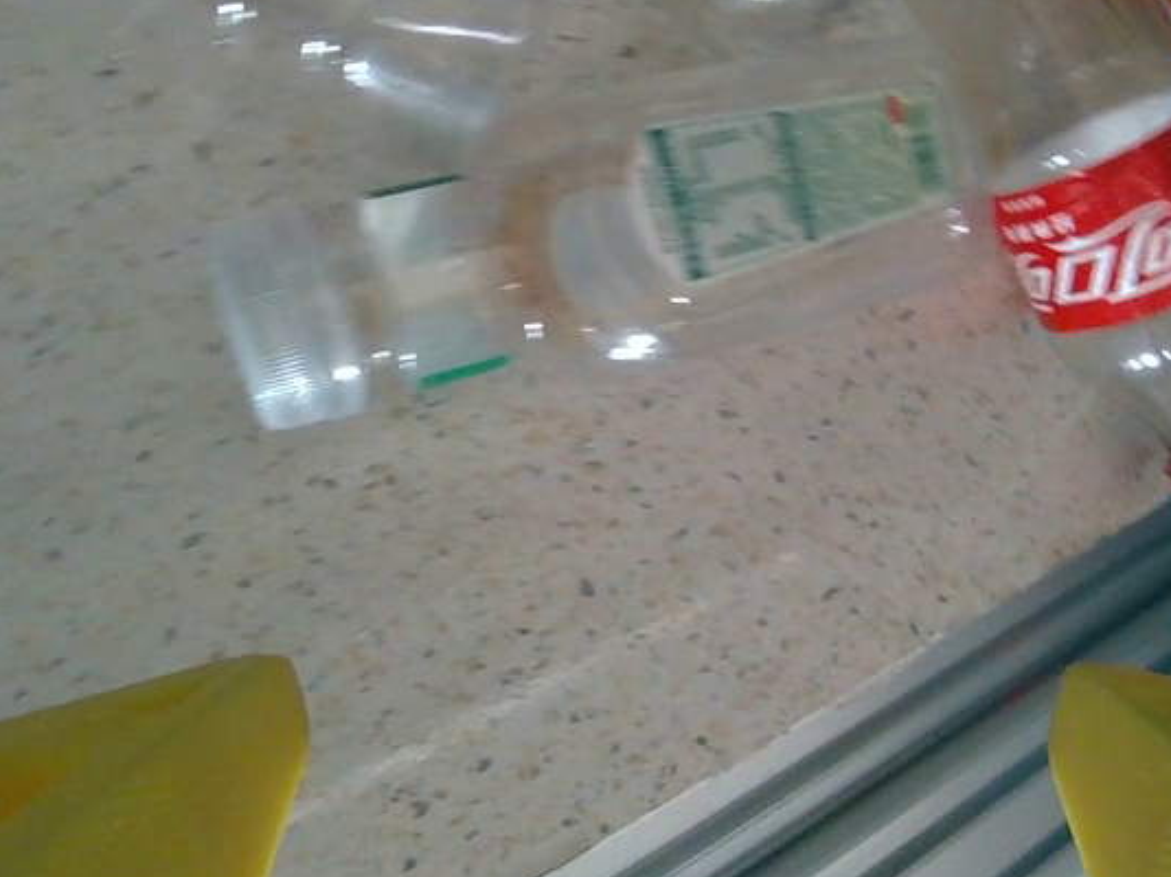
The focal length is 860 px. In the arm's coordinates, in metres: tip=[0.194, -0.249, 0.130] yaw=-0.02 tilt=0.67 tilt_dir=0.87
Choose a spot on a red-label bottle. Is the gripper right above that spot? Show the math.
Red-label bottle: pixel (1134, 264)
Spot straight below the gripper: (451, 553)
Gap right in the picture ≈ 0.167 m
Gap up in the picture ≈ 0.072 m
Picture right, in the arm's axes = (cos(yaw), sin(yaw)) = (cos(-0.02), sin(-0.02)) = (1.000, -0.020)
Picture up, in the arm's axes = (-sin(yaw), cos(yaw)) = (0.020, 1.000)
Move = gap right × picture right + gap up × picture up = 0.167 × (1.000, -0.020) + 0.072 × (0.020, 1.000) = (0.168, 0.069) m
Goal = tip + move = (0.194, -0.249) + (0.168, 0.069) = (0.362, -0.180) m
Distance to move = √(0.168² + 0.069²) = 0.182 m
Lined up (within 0.02 m)? 0.182 ≥ 0.02, so no
